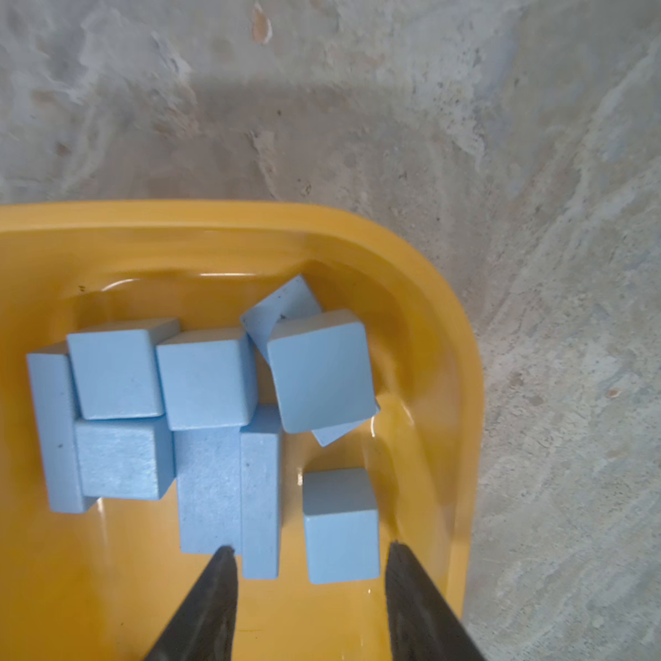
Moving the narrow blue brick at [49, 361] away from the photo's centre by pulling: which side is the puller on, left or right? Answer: Left.
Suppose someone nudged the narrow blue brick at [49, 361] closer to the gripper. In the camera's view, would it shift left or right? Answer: Right.
